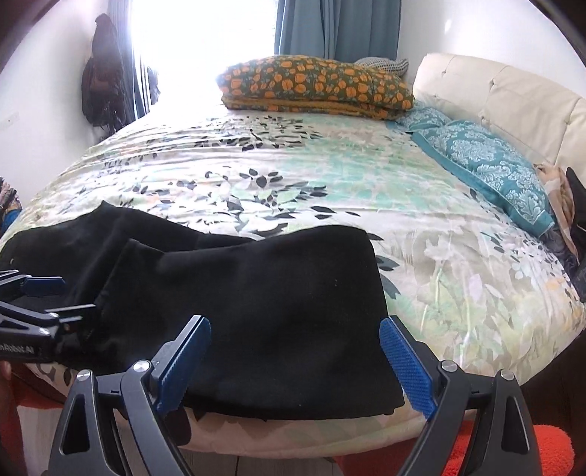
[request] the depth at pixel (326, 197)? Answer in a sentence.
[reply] The z-distance from the camera to pixel (326, 197) is 0.39 m.
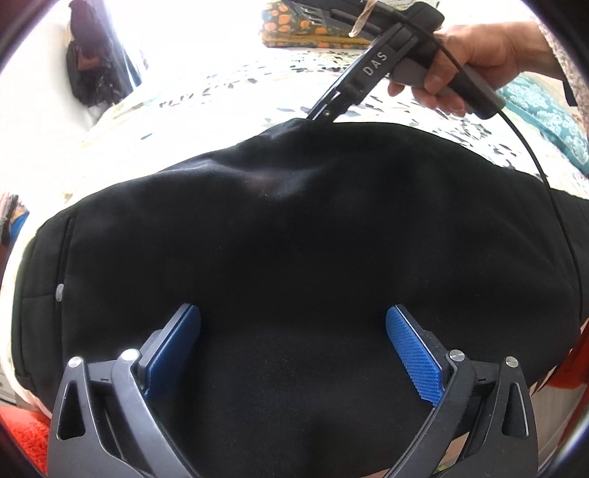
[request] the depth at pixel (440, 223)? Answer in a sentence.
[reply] The z-distance from the camera to pixel (440, 223) is 0.12 m.
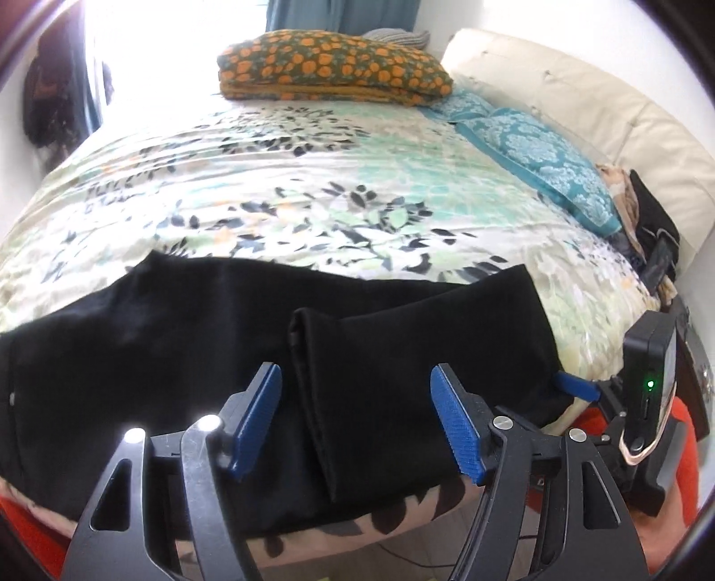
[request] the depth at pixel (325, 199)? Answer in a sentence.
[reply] The z-distance from the camera to pixel (325, 199) is 0.39 m.
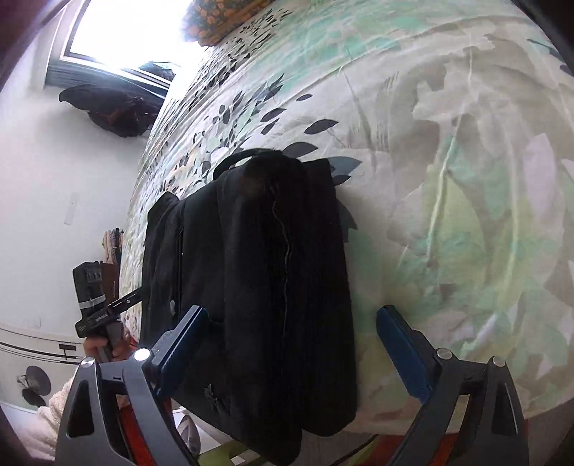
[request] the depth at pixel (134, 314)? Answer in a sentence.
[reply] The z-distance from the camera to pixel (134, 314) is 0.44 m.
